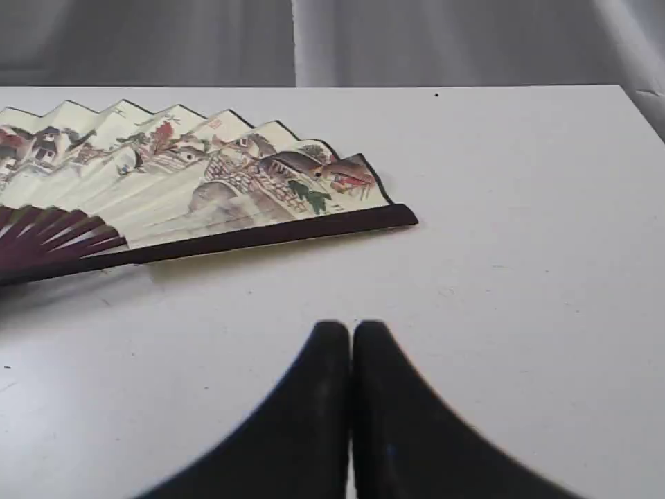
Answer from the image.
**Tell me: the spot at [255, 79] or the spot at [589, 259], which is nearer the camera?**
The spot at [589, 259] is closer.

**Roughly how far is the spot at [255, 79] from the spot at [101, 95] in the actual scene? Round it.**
~67 cm

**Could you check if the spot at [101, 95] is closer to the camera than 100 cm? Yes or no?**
yes

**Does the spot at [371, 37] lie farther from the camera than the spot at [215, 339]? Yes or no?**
yes

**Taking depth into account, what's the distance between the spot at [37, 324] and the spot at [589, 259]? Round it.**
Close to 36 cm.

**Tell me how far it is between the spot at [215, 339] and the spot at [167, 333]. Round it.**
Close to 3 cm.

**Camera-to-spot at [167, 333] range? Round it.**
38 cm.

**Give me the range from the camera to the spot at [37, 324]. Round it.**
Approximately 39 cm.

